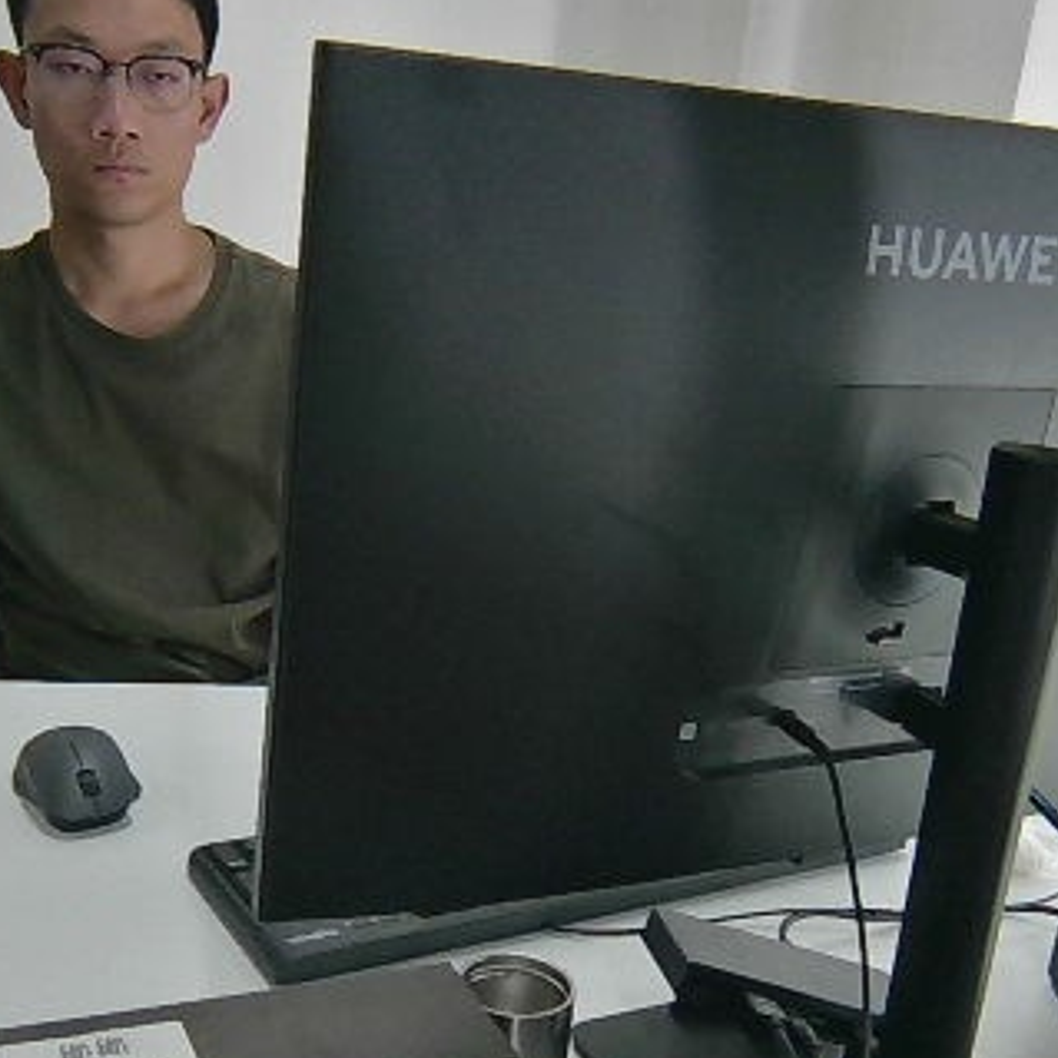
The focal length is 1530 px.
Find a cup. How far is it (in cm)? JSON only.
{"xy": [529, 993], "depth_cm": 74.8}
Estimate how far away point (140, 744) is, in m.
1.060
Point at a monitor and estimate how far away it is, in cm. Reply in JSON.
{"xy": [655, 353], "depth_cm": 54.7}
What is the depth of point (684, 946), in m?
0.737
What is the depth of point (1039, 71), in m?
1.652
